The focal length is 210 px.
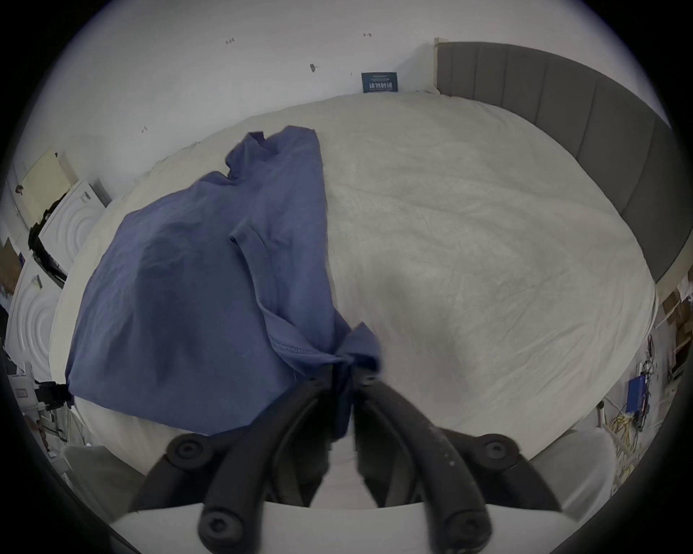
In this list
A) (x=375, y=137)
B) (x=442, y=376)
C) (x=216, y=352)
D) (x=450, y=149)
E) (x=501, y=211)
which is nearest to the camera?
(x=442, y=376)

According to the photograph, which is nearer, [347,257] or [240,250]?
[347,257]

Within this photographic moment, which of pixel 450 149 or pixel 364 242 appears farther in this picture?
pixel 450 149

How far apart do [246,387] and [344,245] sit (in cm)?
13.6

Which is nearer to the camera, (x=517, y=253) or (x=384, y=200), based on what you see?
(x=517, y=253)

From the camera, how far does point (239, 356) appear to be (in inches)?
5.38

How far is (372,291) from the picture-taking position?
0.145 m

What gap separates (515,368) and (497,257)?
9.1 centimetres

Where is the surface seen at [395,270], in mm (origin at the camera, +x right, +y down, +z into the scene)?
(37, -6, 151)

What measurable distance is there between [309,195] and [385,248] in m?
0.101

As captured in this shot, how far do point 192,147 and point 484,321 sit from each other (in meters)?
1.098

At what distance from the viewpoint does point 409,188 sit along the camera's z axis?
0.200 m

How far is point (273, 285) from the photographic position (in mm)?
163

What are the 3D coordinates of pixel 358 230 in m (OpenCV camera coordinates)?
(0.010, -0.042, 0.177)

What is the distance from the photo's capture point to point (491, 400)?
0.093 meters

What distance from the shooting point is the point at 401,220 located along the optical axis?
0.580 feet

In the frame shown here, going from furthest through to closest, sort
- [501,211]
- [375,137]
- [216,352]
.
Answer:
[375,137] → [501,211] → [216,352]

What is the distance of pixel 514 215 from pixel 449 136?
209 mm

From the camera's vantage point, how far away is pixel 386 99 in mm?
517

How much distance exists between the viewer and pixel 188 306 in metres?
0.162

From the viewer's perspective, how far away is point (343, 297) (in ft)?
0.478

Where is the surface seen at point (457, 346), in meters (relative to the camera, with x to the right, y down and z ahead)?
(0.071, 0.045, 0.116)

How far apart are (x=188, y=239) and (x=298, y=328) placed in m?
0.196
